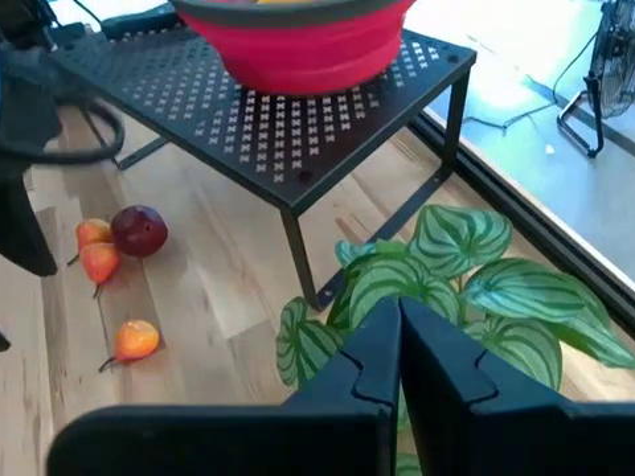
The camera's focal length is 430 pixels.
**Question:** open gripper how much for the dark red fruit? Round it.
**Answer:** About 4 centimeters.

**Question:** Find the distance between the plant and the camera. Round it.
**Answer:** About 20 centimeters.

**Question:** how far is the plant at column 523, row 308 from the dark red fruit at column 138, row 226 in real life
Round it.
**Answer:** About 33 centimeters.

